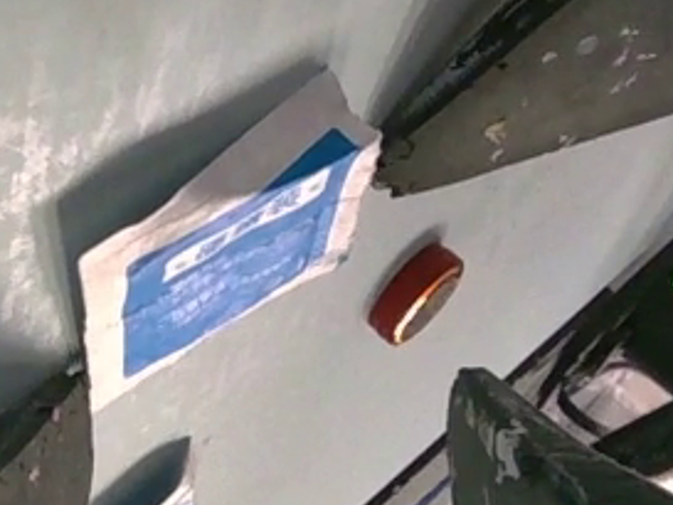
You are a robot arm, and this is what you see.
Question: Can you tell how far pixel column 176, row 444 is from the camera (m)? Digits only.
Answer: 0.199

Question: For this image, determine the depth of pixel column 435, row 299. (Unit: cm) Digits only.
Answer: 25.1

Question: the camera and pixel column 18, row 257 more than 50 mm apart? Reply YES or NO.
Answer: YES.

